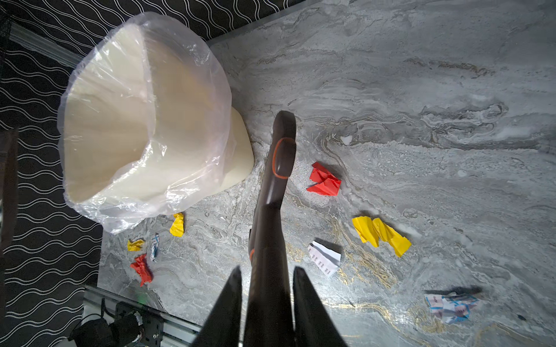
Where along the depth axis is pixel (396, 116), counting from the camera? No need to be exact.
35cm
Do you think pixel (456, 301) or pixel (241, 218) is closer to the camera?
pixel (456, 301)
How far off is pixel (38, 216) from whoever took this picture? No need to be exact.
60cm
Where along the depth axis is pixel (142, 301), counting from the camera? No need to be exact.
56cm
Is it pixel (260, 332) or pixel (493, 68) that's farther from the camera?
pixel (493, 68)
